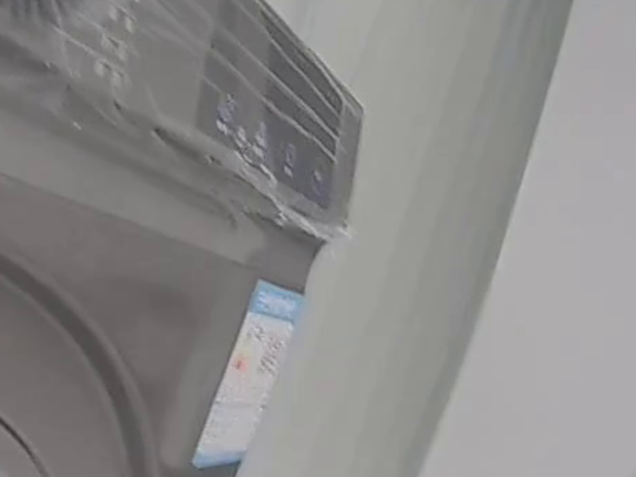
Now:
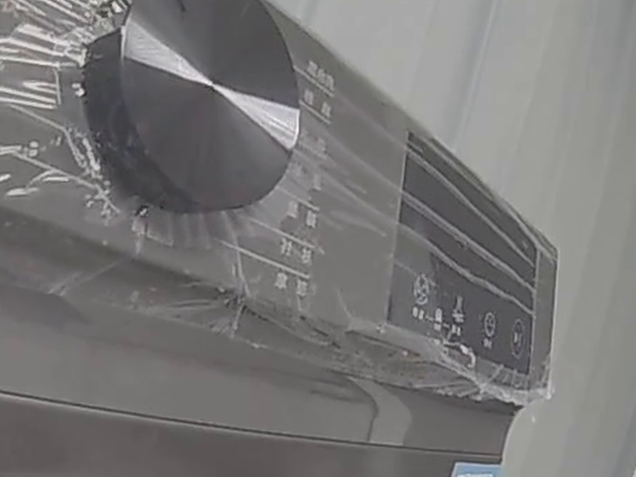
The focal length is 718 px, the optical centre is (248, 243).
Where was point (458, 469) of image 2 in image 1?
[261, 288]
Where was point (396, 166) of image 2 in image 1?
[211, 0]
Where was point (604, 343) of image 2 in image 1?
[436, 246]
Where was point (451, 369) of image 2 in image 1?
[253, 186]
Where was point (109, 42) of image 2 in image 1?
out of view
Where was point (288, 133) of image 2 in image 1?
out of view
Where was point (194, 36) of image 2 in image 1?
out of view
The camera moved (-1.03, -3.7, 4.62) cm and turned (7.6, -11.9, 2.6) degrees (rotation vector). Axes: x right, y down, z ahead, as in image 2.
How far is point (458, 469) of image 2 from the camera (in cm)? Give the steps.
Match in image 1: (261, 288)
Lens distortion: too large to triangulate
Depth ≈ 34.0 cm
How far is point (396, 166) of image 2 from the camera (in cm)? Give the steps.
Match in image 1: (211, 0)
Lens distortion: too large to triangulate
Depth ≈ 26.0 cm
